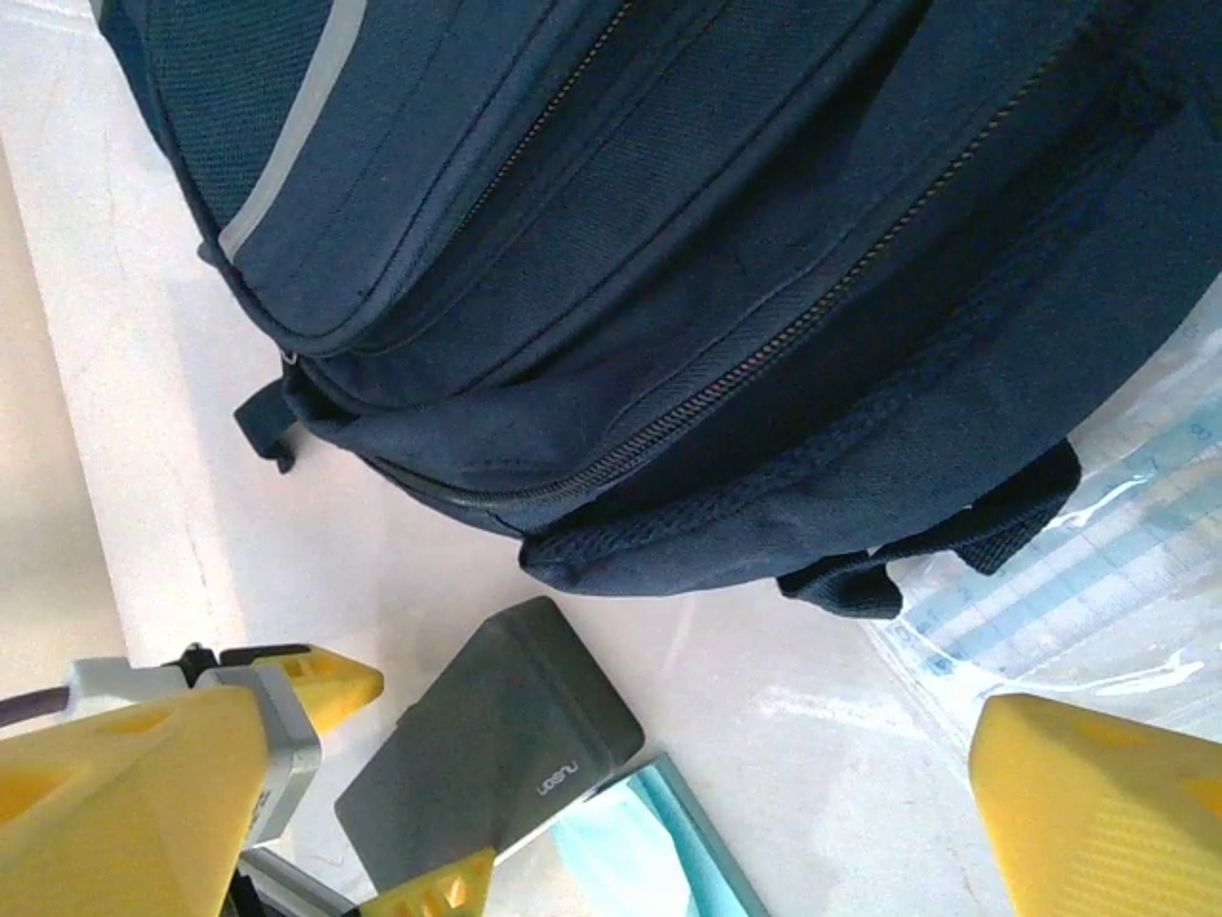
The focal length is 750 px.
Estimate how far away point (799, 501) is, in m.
0.137
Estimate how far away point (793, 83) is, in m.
0.123
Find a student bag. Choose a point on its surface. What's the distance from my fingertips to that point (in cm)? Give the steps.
Where the fingertips would meet: pixel (618, 726), depth ≈ 9.4 cm
Student bag: pixel (669, 230), depth ≈ 14.5 cm
Forward = object depth - fingertip depth = 14.5 - 9.4 = 5.1 cm
Right of the fingertips ≈ 1.1 cm
Down from the fingertips ≈ -7.8 cm
Distance = √(forward² + right² + down²) = √(5.1² + 1.1² + (-7.8)²) = 9.4 cm
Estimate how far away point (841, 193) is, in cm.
10.9
